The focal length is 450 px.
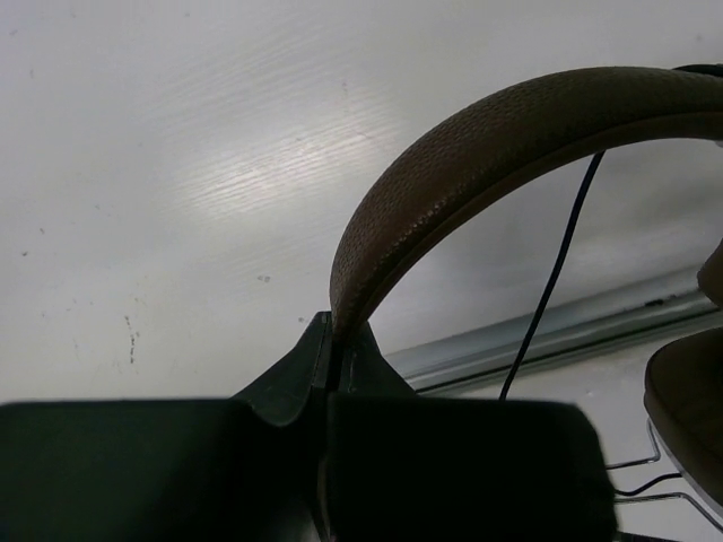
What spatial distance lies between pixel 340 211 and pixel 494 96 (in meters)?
0.20

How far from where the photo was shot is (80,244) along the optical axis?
1.083ft

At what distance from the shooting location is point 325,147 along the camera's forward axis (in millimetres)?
295

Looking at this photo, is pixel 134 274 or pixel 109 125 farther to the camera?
pixel 134 274

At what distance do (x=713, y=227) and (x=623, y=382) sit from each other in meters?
0.12

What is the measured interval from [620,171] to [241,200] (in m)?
0.25

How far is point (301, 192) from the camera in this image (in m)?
0.30

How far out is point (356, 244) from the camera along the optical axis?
113mm

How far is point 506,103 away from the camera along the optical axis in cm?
10.3

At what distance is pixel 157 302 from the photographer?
13.23 inches

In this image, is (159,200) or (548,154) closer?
(548,154)

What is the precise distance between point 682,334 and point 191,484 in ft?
1.16

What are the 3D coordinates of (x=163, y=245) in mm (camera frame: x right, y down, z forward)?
(-145, -22, 324)

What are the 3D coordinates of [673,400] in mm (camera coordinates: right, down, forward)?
(119, 48, 167)

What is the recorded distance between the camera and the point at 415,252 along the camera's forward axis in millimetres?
100

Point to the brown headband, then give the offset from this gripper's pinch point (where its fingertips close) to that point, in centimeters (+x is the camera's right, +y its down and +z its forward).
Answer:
[497,140], offset (3.6, -4.6, -5.3)

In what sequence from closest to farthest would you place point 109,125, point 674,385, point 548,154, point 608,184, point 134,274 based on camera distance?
point 548,154 < point 674,385 < point 608,184 < point 109,125 < point 134,274

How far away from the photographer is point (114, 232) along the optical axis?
0.33m
